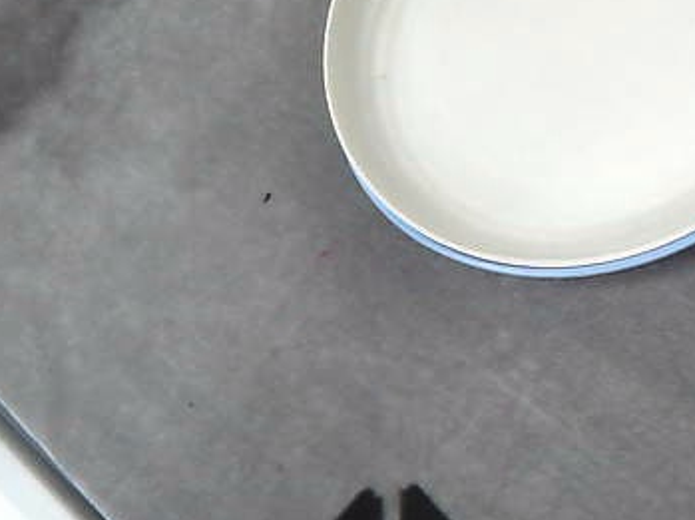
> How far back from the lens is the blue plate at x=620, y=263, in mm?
319 mm.
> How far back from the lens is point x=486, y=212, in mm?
355 mm.
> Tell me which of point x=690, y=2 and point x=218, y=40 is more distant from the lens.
Point x=218, y=40.
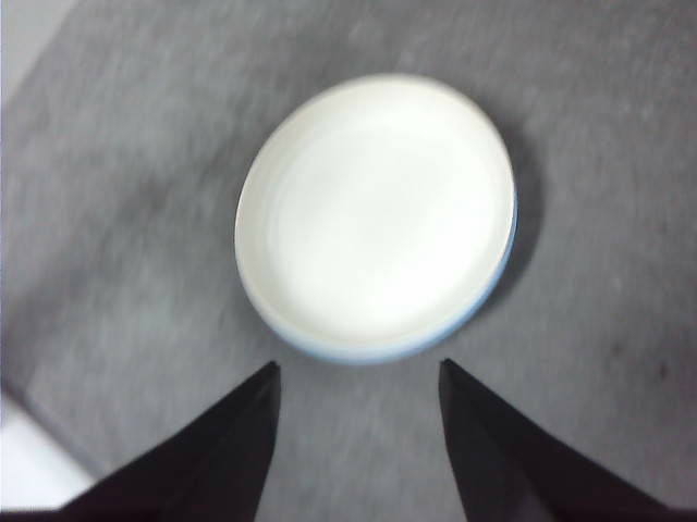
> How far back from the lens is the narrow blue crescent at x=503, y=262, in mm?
290 mm.
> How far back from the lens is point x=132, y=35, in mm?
569 mm.
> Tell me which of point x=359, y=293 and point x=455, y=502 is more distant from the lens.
Point x=359, y=293.
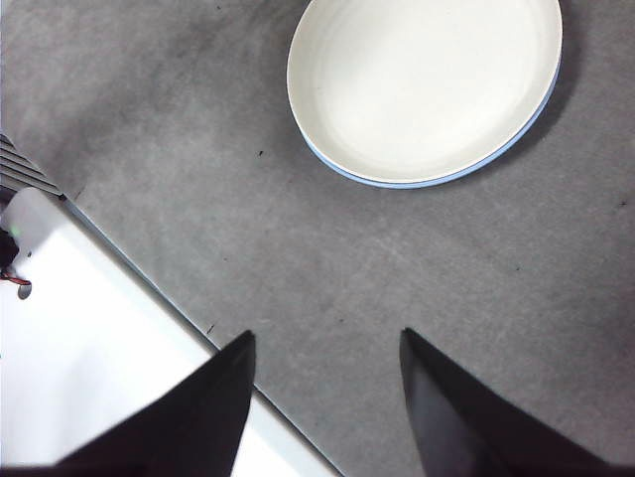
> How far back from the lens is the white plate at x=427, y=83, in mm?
349 mm.
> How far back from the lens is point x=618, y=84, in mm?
306 mm.
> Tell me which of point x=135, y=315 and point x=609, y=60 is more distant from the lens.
Point x=135, y=315.
